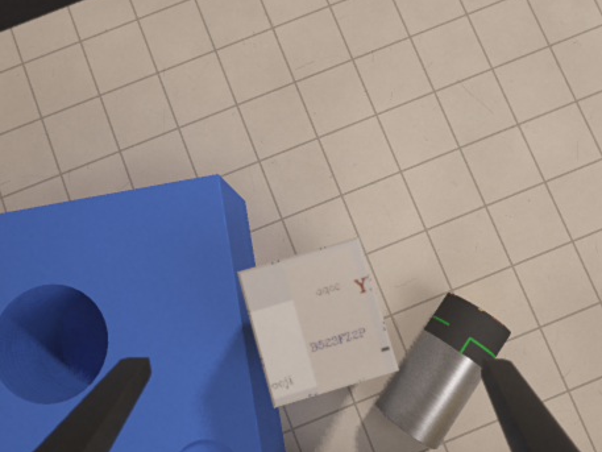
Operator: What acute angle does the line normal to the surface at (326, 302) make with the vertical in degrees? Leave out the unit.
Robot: 0
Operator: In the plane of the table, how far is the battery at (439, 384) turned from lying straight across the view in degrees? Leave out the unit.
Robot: 55
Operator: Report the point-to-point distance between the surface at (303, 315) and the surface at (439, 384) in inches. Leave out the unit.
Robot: 4
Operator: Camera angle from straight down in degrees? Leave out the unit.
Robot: 10
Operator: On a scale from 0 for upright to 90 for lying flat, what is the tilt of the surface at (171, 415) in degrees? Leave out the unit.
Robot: 90
